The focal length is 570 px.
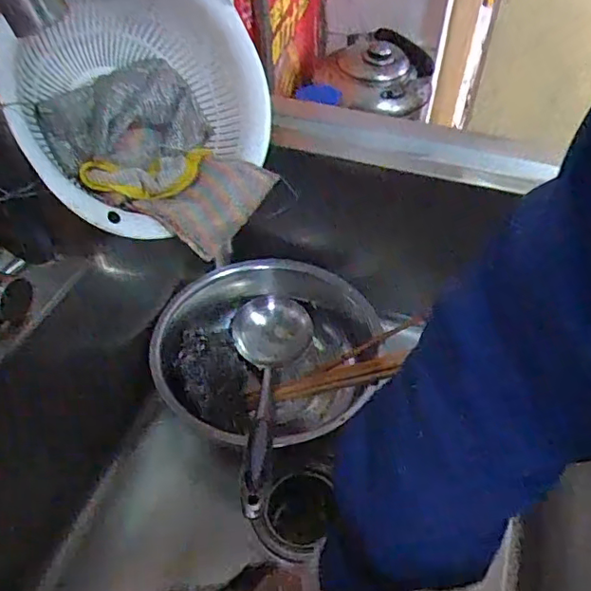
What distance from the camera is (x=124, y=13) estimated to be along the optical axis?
0.477m

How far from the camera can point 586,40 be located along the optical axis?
1.016 meters

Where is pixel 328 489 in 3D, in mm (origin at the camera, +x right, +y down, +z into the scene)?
(33, 191, 569)

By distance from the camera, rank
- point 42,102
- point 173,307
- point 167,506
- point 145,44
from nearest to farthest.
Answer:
point 42,102 < point 145,44 < point 167,506 < point 173,307

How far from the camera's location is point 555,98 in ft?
3.476

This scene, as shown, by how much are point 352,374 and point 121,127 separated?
0.310 m

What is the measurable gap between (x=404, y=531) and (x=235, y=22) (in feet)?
1.388

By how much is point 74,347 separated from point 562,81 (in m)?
0.965

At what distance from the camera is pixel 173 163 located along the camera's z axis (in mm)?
504

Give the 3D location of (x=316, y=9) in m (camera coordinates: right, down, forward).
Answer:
(0.042, -0.570, 1.137)

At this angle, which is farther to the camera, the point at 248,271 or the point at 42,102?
the point at 248,271

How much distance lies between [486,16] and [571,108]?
27.0 cm

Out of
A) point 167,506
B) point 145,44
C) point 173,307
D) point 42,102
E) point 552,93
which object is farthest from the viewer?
point 552,93

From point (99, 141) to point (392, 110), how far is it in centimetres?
70.5

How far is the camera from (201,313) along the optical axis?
0.658 m

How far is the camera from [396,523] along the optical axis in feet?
1.262

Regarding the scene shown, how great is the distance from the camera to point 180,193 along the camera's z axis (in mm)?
492

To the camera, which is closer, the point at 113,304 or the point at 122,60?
the point at 122,60

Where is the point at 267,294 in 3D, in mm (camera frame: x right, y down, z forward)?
(-33, -1, 683)

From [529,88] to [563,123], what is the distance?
0.098 meters

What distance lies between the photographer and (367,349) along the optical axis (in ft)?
1.916

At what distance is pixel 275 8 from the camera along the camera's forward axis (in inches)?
37.73
